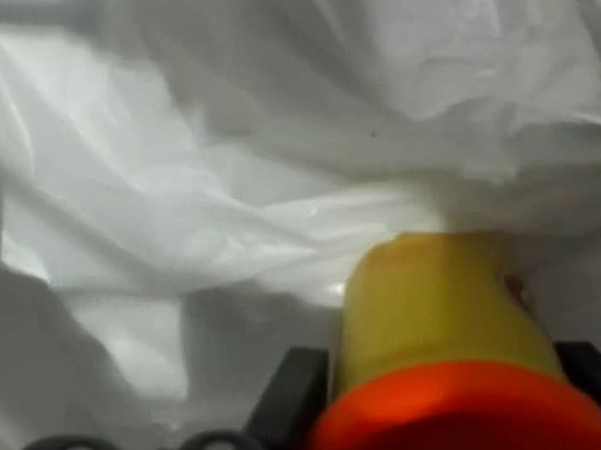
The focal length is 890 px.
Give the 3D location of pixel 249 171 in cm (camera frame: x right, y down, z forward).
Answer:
(-1.0, -1.0, 17.4)

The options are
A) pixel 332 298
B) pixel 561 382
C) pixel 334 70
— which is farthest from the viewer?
pixel 332 298

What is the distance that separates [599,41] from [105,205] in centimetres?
9.9

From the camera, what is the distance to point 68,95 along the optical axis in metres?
0.17

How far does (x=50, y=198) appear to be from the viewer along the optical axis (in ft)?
0.60

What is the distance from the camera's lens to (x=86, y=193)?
0.18m

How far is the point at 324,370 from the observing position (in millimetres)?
156

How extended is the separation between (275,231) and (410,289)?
0.04 metres

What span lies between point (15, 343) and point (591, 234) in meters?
0.13

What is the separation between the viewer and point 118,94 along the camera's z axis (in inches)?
6.71

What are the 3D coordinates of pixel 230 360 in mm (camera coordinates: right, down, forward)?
(-16, 30, 197)

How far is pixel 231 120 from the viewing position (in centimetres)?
16.9

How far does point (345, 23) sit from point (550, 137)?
0.04 meters

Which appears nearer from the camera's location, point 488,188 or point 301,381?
point 301,381

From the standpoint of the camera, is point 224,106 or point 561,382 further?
point 224,106

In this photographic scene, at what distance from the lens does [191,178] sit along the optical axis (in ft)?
0.58

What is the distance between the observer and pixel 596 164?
0.533 feet

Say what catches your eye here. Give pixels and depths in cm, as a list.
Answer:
- orange lid (465, 425): 12.7 cm
